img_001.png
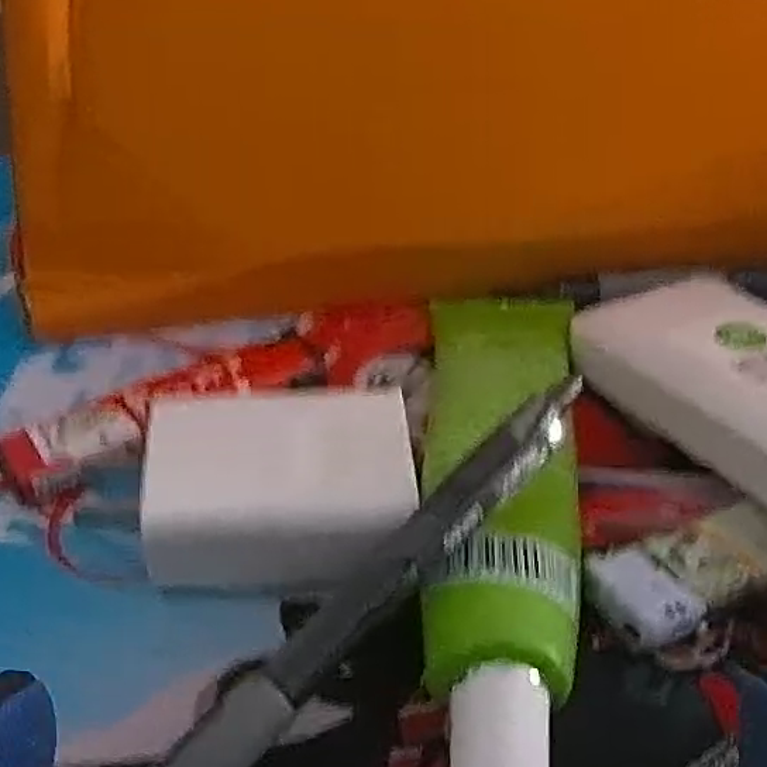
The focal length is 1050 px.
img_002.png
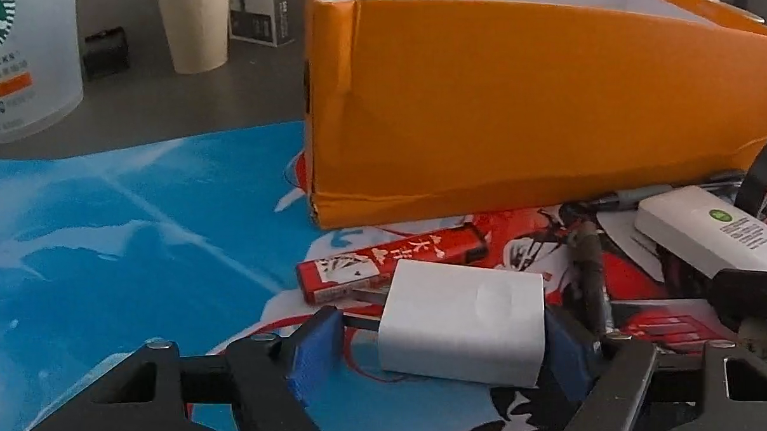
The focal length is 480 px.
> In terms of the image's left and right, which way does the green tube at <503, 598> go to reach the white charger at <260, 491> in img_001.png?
Left.
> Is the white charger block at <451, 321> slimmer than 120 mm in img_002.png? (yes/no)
Yes.
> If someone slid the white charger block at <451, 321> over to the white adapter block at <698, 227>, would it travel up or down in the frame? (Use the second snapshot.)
Up.
